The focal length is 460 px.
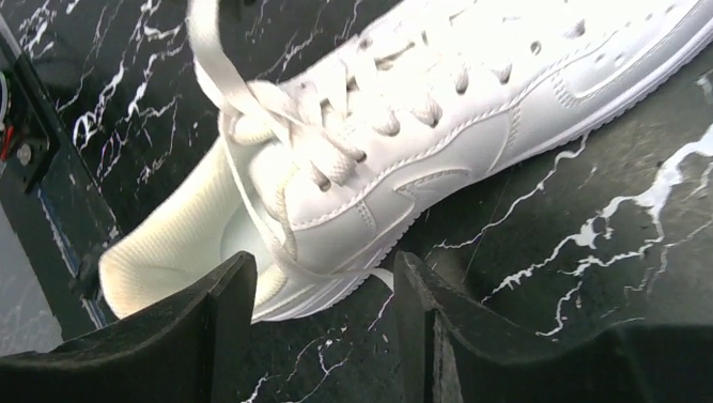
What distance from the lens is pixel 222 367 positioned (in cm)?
10.3

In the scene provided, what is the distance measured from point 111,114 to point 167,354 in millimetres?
361

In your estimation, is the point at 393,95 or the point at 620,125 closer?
the point at 393,95

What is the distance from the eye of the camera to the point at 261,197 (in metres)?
0.161

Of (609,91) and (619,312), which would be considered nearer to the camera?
(609,91)

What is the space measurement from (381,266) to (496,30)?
0.457 ft

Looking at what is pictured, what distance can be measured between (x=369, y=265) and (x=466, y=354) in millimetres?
146

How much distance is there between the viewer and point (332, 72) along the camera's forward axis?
0.514 feet

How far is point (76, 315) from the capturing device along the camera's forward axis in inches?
15.27

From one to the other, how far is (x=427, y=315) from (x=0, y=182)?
53.9 cm

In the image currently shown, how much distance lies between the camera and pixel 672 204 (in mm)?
187

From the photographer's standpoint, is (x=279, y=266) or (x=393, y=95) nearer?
(x=393, y=95)

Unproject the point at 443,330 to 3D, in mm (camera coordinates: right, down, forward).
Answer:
(15, 23, 81)

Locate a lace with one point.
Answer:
(204, 32)

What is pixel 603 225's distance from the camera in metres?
0.198

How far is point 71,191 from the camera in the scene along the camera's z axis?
403 mm

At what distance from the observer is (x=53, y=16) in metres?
0.426

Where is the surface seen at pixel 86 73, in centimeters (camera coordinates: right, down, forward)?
(-23.5, -11.1, 39.6)
